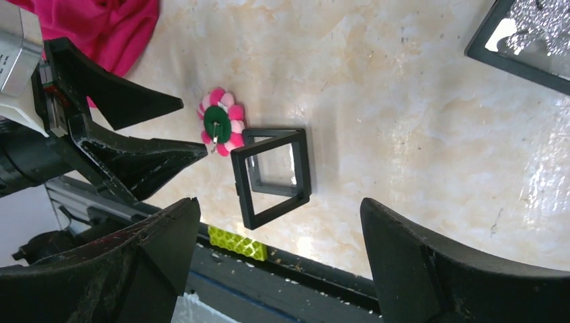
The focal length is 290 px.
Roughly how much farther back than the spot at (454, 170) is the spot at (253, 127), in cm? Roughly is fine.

9 centimetres.

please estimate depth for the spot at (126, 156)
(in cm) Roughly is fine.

23 centimetres.

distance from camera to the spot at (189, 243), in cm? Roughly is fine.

13 centimetres.

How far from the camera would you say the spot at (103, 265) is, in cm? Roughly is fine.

7 centimetres.

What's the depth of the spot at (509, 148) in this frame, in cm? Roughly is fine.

19 centimetres.

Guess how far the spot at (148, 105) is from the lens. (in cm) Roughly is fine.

30 centimetres.

